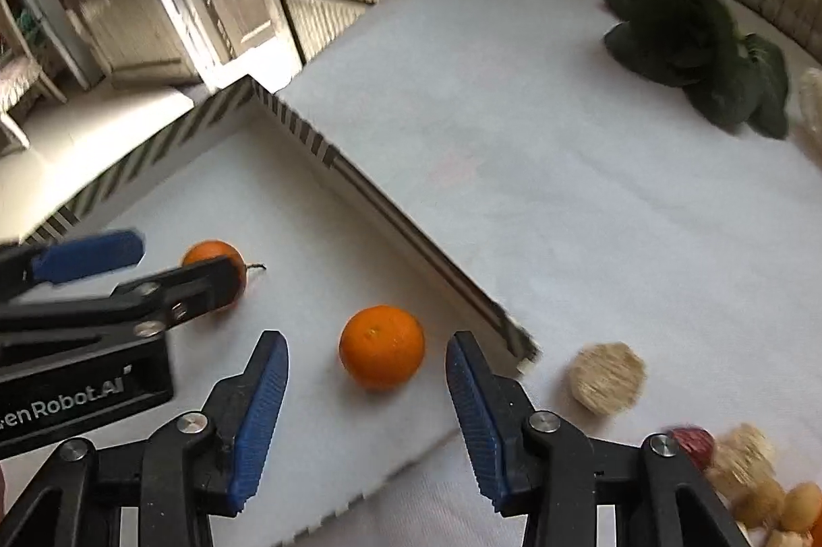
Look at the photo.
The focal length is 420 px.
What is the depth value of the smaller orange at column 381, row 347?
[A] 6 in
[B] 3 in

[A] 6 in

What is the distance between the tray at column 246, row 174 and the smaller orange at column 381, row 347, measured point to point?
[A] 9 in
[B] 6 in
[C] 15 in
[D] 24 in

[B] 6 in

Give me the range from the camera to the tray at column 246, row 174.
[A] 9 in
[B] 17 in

[A] 9 in

